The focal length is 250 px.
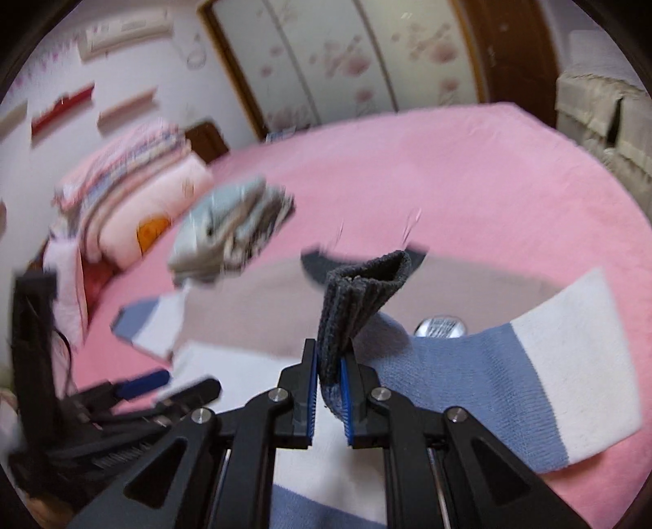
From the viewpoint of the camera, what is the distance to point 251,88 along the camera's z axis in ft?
6.099

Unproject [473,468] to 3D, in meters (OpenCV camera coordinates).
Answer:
(0.035, 0.045, 0.039)

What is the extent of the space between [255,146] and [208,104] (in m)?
0.736

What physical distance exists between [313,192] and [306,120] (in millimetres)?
1910

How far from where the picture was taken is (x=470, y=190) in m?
0.371

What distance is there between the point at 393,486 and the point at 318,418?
7.09 inches

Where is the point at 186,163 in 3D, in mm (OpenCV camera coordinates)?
(-642, -532, 914)

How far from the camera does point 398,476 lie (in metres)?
0.042

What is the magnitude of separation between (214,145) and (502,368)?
7.011ft

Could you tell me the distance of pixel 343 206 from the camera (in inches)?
18.79

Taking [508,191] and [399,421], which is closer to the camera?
[399,421]

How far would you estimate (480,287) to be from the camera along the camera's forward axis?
23.4 centimetres

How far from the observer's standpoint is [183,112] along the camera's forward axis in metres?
1.424

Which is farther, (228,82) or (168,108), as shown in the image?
(228,82)

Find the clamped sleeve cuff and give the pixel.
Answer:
(358,301)

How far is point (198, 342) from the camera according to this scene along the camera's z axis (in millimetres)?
326

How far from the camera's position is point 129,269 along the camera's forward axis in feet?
2.497

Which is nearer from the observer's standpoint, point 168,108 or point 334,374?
point 334,374
